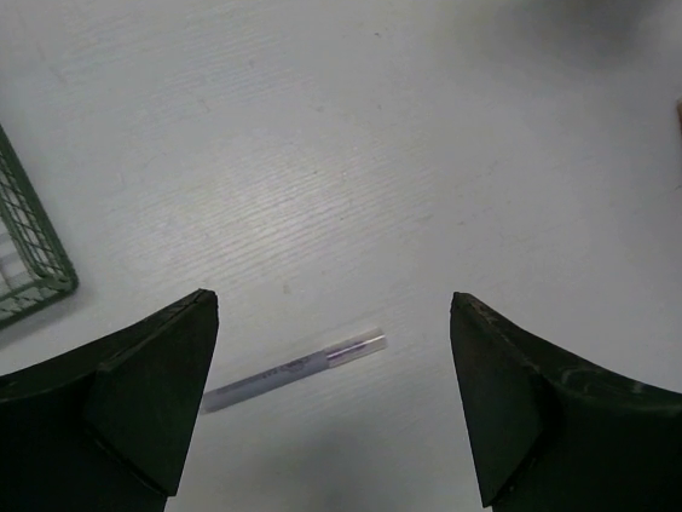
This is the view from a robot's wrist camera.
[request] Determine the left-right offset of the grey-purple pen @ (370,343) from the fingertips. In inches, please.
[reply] 0.7 in right
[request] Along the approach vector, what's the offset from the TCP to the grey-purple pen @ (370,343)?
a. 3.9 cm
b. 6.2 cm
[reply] b.
